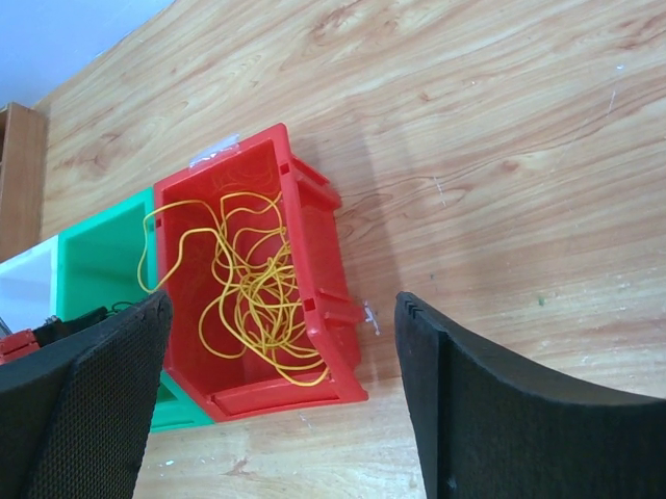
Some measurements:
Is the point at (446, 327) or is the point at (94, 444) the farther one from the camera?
the point at (446, 327)

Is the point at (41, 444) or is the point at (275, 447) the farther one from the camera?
the point at (275, 447)

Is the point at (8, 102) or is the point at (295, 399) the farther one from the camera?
the point at (8, 102)

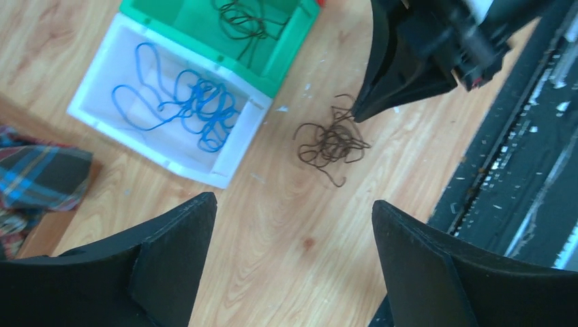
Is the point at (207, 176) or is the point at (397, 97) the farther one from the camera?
the point at (207, 176)

